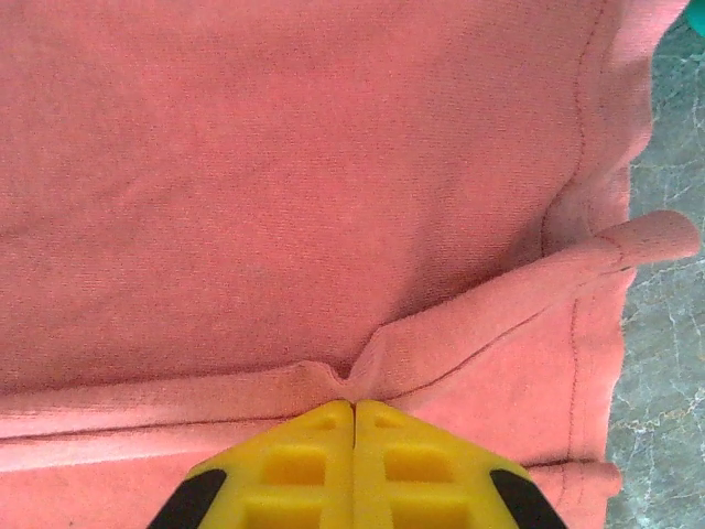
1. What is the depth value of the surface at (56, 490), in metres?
About 0.119 m
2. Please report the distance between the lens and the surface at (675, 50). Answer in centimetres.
About 12.2 cm
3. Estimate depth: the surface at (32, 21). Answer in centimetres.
About 9.2 cm
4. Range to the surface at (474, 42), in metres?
About 0.109 m
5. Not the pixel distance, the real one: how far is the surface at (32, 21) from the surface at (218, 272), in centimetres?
About 6.7 cm
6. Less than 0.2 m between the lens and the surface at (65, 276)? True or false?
True
